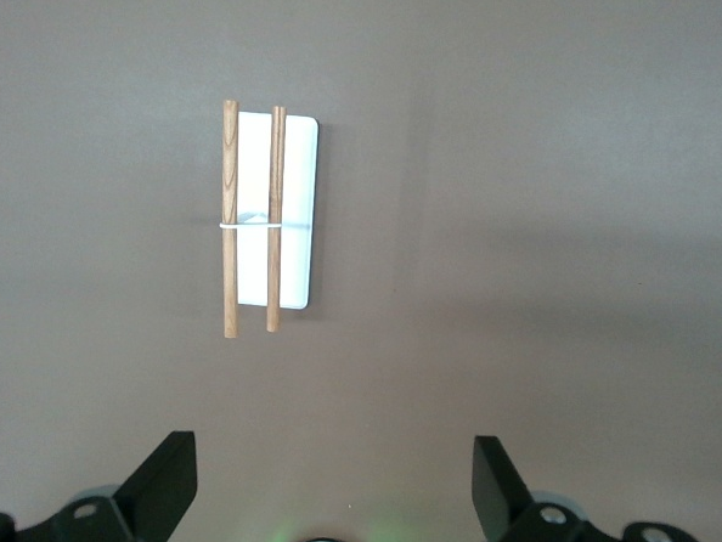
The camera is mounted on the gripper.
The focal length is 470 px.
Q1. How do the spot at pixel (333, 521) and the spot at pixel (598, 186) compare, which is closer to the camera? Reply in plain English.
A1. That's the spot at pixel (598, 186).

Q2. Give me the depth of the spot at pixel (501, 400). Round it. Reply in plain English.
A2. 64 cm from the camera.

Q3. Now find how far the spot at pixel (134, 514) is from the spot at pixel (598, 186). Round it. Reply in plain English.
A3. Roughly 60 cm.

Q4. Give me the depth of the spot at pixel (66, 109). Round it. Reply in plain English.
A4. It's 59 cm away.

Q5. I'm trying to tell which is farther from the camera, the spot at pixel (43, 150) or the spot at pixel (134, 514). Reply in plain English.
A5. The spot at pixel (43, 150) is the more distant one.

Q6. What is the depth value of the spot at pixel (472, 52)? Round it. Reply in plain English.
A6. It's about 55 cm away.

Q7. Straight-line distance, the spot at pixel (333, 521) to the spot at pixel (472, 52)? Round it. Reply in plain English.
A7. Roughly 67 cm.

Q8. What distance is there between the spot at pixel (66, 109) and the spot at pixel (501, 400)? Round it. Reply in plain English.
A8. Around 67 cm.

